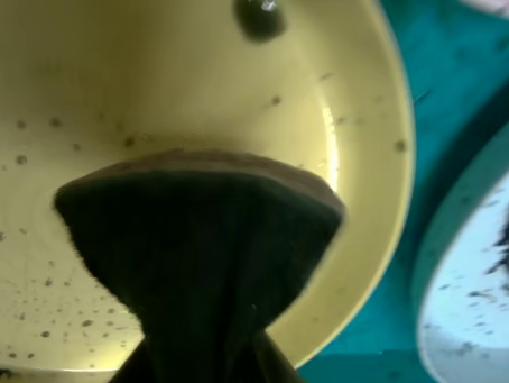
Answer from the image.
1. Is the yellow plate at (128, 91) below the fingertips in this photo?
No.
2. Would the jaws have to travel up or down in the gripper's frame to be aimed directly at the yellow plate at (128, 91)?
Shift up.
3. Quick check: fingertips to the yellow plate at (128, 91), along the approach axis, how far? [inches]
The yellow plate at (128, 91): 1.0 inches.
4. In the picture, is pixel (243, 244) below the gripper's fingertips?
No.
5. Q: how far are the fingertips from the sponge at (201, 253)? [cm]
3.2 centimeters away.
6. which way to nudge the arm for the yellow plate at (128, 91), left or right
Left, no doubt.
